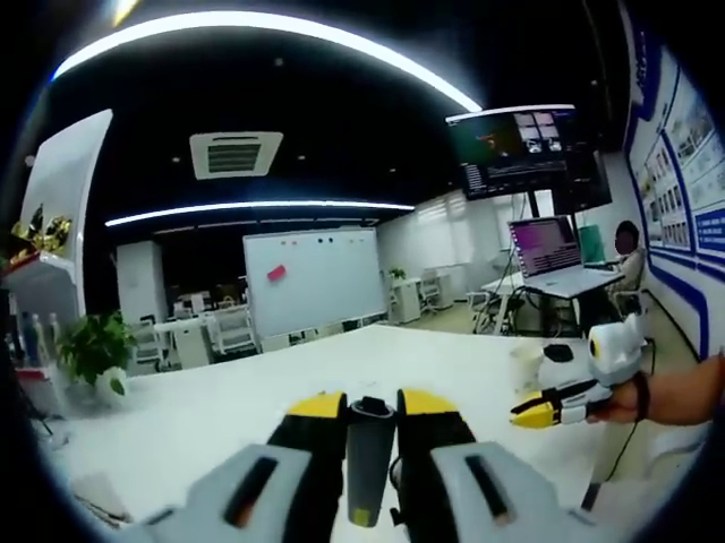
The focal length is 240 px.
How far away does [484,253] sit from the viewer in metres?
4.429

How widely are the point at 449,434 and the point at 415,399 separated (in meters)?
0.028

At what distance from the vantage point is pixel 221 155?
1.889 meters

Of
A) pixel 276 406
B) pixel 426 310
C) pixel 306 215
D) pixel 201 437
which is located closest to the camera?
pixel 201 437

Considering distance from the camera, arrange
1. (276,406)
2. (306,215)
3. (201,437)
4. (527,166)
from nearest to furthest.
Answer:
(201,437), (276,406), (527,166), (306,215)

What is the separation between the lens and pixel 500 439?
279 mm

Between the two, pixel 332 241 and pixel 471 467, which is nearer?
pixel 471 467

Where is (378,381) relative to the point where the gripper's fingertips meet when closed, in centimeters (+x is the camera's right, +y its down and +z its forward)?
(2.4, 24.6, 49.3)

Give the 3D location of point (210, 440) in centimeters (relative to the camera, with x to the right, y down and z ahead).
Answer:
(-35.2, 36.1, 33.3)

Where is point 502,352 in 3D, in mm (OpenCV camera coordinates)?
(399, 234, 618)

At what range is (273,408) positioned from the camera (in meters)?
0.502

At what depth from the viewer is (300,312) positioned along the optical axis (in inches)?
53.08

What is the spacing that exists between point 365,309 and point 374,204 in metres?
4.048

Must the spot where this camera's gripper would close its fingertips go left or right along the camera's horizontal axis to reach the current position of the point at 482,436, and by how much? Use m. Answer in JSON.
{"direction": "right", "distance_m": 0.191}

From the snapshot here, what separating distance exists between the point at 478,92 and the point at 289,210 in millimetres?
4389

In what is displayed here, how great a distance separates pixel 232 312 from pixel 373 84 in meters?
3.199

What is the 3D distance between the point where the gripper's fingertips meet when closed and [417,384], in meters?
0.510

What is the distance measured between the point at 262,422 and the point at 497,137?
3.815 feet

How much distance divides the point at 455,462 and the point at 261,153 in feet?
9.099

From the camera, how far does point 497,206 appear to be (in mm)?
4114

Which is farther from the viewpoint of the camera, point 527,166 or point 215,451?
point 527,166

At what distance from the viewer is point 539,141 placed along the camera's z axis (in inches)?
24.53

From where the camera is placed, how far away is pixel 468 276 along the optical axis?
15.225 feet

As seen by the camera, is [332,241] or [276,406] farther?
[332,241]

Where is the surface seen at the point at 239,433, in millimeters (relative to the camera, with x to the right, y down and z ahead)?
(-290, 349, 378)

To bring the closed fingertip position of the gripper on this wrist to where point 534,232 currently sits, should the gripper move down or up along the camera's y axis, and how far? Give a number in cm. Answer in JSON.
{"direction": "up", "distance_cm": 21.5}

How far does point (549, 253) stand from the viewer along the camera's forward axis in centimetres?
72.1
